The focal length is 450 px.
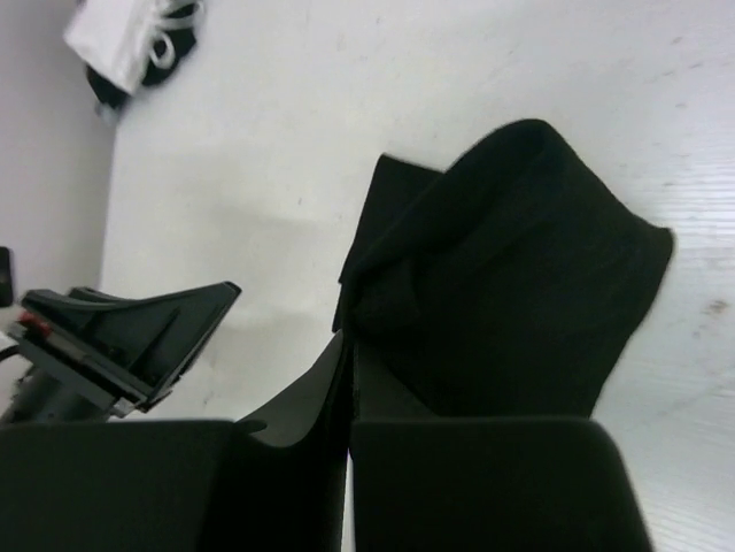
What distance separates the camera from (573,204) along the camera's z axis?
276 mm

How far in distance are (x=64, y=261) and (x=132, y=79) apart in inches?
11.50

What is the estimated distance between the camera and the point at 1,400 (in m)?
0.616

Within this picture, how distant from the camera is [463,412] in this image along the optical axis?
309mm

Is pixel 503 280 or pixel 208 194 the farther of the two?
pixel 208 194

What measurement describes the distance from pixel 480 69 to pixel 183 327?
0.280m

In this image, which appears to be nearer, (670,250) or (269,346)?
(670,250)

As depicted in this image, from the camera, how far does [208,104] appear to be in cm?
52.7

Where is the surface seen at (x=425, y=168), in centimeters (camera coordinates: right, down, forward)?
(4.4, -8.7, 35.3)

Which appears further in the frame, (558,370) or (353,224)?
(353,224)

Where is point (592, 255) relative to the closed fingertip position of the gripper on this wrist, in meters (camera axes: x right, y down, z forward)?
(0.140, -0.034, 0.124)

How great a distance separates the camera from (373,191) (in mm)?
379

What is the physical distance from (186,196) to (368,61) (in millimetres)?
278

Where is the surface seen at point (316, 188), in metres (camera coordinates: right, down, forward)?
(-0.049, -0.085, 0.421)

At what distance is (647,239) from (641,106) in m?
0.083

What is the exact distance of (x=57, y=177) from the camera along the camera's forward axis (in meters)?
0.656

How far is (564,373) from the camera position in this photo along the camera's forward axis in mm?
282

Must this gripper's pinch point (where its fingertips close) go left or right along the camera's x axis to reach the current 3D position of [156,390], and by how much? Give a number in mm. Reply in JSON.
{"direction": "left", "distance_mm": 128}

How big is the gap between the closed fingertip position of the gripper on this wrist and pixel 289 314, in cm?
29.1

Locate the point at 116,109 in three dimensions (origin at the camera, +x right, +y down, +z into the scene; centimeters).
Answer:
(-36.2, -24.3, 63.9)

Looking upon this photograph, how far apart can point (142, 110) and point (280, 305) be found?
1.257 ft

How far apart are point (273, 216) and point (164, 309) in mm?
182

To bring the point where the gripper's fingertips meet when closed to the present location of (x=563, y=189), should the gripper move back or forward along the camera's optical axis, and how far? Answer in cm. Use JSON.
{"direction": "forward", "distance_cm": 12.5}

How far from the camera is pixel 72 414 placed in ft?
0.908

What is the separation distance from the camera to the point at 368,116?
392 millimetres

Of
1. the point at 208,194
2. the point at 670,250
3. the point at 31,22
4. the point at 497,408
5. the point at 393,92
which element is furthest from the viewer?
the point at 31,22

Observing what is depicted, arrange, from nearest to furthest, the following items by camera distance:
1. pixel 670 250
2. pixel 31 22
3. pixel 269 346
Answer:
pixel 670 250 < pixel 269 346 < pixel 31 22
